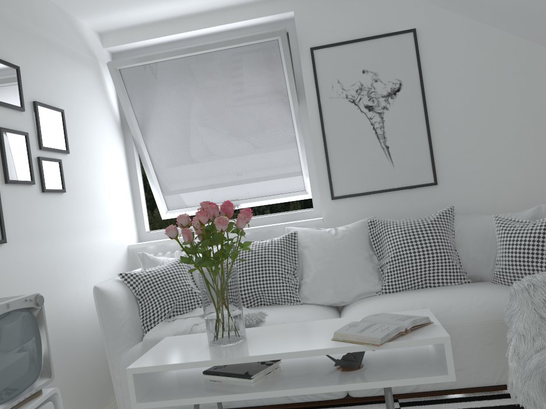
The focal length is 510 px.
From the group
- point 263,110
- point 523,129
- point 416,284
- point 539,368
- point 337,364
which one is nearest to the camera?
point 539,368

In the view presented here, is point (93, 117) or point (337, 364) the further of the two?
point (93, 117)

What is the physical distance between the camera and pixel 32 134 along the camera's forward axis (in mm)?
2752

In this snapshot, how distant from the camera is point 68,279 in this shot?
2.90 metres

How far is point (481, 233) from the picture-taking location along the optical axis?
299 cm

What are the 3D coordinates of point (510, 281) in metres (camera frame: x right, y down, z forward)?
(1.25, 0.41, 2.72)

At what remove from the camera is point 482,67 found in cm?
345

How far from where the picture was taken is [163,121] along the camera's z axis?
3.90 metres

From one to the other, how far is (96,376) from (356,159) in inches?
85.4

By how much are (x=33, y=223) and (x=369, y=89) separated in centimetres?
228

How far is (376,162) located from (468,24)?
1096 millimetres

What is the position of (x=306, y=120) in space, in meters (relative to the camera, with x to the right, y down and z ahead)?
(0.24, -0.61, 3.76)

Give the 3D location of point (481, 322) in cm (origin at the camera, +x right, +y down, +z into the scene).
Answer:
(100, 56, 245)

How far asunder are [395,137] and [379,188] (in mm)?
365

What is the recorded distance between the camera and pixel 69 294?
288 centimetres

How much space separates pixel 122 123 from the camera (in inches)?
155

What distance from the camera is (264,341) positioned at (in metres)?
2.07

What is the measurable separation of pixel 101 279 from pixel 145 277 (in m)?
0.44

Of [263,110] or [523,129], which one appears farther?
[263,110]

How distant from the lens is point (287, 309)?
2.90 meters

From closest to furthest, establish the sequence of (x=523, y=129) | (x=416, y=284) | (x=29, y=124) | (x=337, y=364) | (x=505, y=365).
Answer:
(x=337, y=364) < (x=505, y=365) < (x=29, y=124) < (x=416, y=284) < (x=523, y=129)

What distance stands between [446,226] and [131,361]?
1935 mm

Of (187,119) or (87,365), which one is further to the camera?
(187,119)
